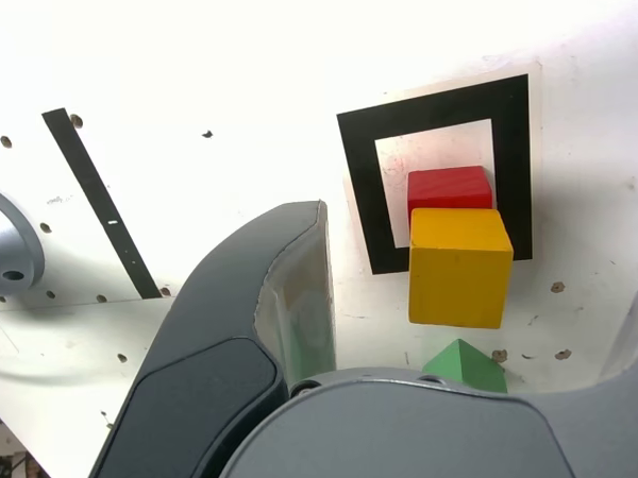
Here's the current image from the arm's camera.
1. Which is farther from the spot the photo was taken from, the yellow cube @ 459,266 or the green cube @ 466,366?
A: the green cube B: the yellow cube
A
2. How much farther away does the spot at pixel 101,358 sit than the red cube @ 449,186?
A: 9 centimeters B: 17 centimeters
B
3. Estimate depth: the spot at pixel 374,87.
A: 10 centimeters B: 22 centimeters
B
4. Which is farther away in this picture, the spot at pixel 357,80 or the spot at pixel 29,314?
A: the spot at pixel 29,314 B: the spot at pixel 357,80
A
